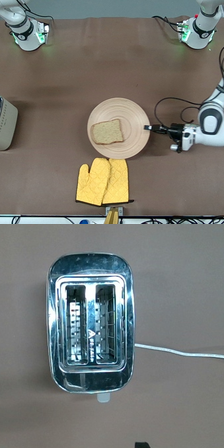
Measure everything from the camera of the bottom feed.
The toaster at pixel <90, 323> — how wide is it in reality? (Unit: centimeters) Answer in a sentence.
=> The real-world width of the toaster at pixel <90, 323> is close to 15.4 cm.
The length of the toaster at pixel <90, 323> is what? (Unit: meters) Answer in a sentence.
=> A ruler laid along the toaster at pixel <90, 323> would read about 0.246 m.
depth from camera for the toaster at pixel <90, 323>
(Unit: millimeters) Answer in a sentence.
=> Measured from the camera, the toaster at pixel <90, 323> is 453 mm away.
